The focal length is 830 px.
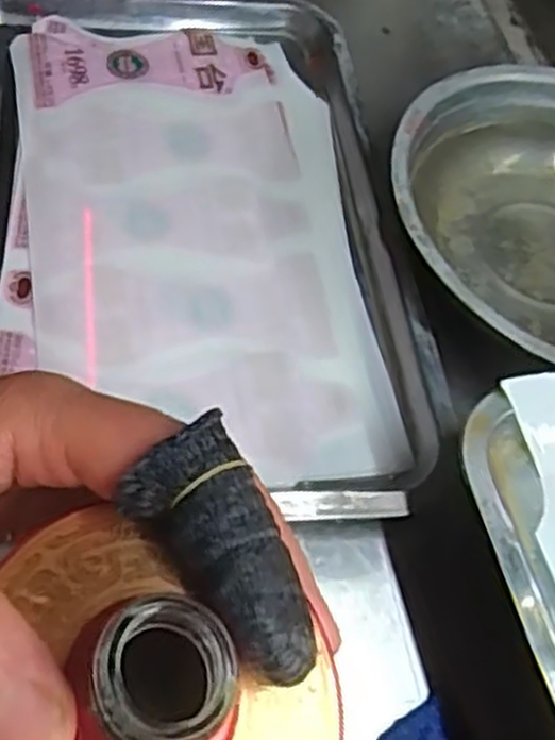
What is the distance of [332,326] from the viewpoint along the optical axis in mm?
435

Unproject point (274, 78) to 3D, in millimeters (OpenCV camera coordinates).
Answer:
(-1, -187, 512)

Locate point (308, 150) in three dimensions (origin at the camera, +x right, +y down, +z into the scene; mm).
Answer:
(19, -131, 487)

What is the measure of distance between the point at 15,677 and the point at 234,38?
0.46m

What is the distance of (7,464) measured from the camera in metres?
0.19

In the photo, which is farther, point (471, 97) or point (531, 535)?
point (471, 97)

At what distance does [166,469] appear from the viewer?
7.12 inches

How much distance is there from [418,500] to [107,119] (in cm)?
27.0

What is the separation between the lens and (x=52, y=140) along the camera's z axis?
45.3 cm

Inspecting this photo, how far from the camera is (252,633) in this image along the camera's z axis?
0.17 metres

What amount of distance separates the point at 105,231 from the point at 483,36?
336mm

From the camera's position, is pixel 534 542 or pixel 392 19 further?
pixel 392 19

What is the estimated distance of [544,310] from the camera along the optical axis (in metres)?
0.47

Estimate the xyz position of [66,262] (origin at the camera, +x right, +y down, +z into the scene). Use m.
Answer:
(-0.109, -0.055, 0.415)

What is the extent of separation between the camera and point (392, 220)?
1.504 ft

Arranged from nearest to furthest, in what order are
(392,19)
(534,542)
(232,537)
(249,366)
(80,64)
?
(232,537) → (534,542) → (249,366) → (80,64) → (392,19)

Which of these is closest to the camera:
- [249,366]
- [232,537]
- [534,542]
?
[232,537]

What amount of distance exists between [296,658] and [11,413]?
0.08 meters

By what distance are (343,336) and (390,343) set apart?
0.02m

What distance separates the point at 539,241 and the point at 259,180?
162mm

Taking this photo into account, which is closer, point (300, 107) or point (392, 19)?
point (300, 107)

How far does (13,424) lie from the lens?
19.0cm

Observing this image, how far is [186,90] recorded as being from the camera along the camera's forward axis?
1.603 feet
